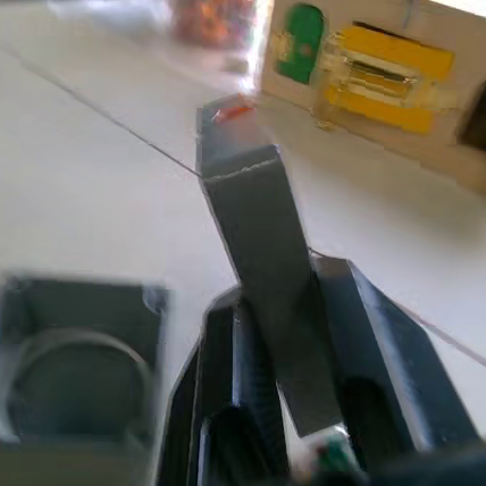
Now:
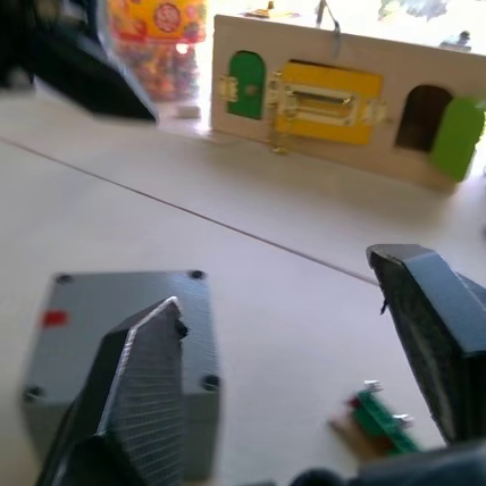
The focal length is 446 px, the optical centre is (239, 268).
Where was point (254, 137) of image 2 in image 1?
[301, 105]
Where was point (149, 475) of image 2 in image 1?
on the gripper
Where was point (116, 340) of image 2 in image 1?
on the gripper
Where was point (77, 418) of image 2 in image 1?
on the gripper
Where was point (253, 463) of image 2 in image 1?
hidden
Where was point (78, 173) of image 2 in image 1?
[96, 113]
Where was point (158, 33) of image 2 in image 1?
out of view
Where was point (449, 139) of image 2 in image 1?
out of view
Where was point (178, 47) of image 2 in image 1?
out of view
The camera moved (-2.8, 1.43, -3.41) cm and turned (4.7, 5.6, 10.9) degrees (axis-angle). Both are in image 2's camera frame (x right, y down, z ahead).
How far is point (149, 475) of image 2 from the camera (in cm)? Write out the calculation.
Match in image 1: it moves with the camera, so can't triangulate
Depth by eye ≈ 7.1 cm
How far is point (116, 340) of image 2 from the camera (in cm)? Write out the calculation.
Match in image 1: it moves with the camera, so can't triangulate
Depth by eye ≈ 8.2 cm
